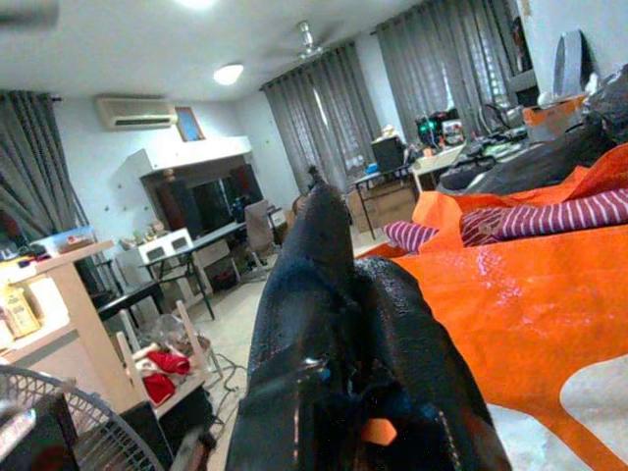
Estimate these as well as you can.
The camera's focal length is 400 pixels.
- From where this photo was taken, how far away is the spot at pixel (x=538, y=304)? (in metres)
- about 0.242 m
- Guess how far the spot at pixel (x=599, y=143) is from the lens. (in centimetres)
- about 43.0 cm
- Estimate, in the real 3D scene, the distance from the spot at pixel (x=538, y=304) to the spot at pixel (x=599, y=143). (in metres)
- about 0.295 m
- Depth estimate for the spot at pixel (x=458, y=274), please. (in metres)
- about 0.276 m
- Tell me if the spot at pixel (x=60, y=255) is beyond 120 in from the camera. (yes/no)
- no
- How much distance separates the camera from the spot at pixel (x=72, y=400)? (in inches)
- about 16.6 in
